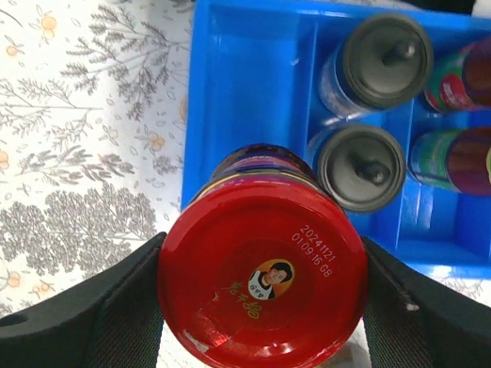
Q: Compare the depth of the blue plastic tray and the red-lidded jar; which is closer to the camera?
A: The red-lidded jar
Q: Would the red-lidded jar make it through a 3 inches-wide passage? (Y/N)
A: Y
